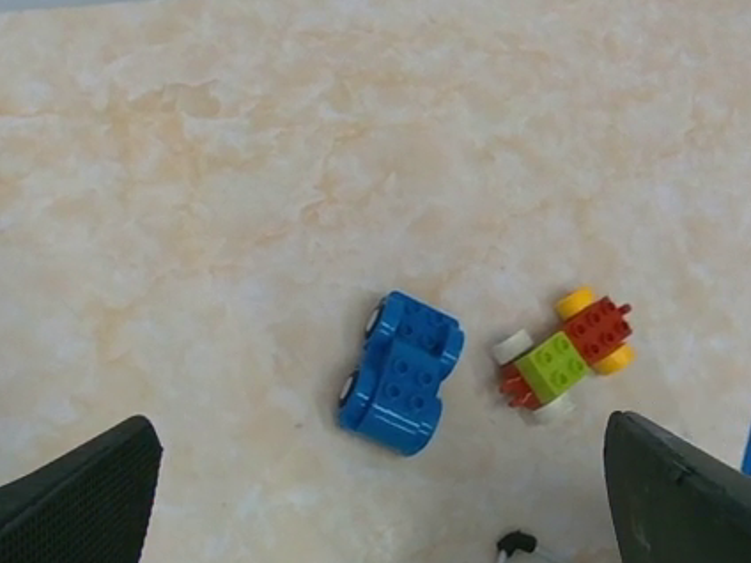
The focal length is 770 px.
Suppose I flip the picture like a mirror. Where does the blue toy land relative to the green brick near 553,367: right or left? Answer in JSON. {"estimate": "right"}
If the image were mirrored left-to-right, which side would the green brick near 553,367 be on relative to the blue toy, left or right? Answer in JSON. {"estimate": "left"}
